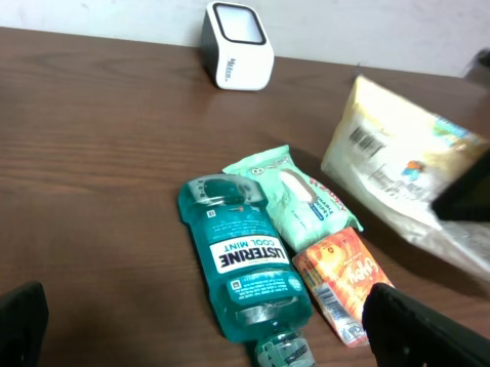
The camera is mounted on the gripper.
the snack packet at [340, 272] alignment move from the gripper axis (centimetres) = right by 10, down by 9
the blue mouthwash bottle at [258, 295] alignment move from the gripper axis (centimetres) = right by 4, down by 8
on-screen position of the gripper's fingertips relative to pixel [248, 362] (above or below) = above
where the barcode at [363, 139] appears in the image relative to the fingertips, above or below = above
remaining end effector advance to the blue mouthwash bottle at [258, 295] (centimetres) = 9
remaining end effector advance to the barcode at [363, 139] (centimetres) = 19
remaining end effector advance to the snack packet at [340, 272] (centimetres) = 12
